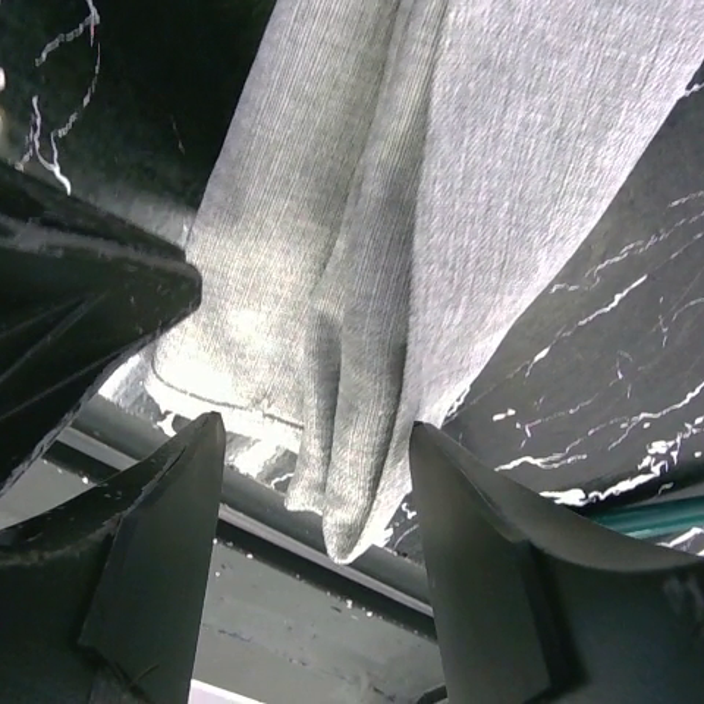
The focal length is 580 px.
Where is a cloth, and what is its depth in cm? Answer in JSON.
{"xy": [426, 153], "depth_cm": 12.6}
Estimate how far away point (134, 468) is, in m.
0.107
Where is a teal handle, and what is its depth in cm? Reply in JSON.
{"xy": [671, 517], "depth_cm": 23.9}
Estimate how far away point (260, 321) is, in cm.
18.0
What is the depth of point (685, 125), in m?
0.155
